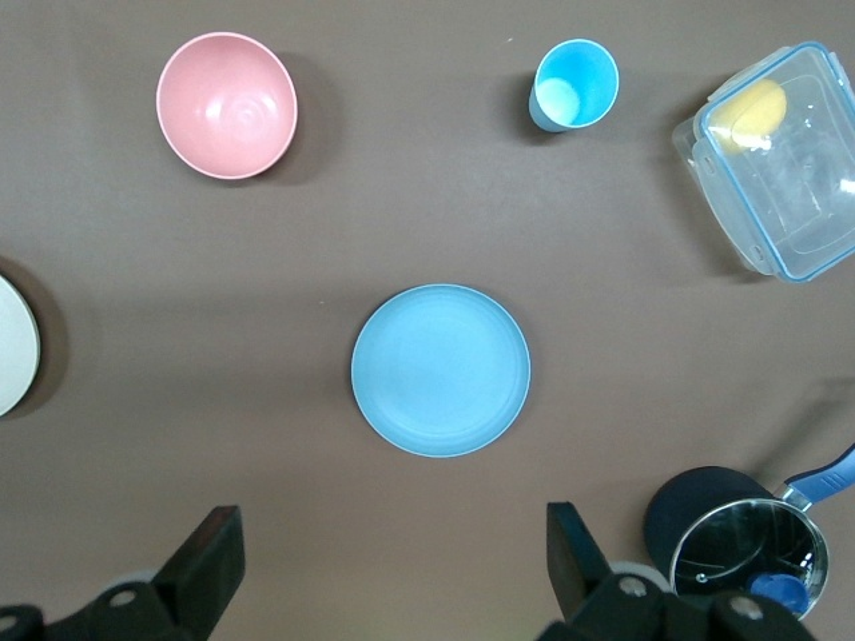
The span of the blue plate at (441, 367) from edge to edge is 8 inches.
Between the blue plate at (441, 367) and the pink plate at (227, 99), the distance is 14 inches.
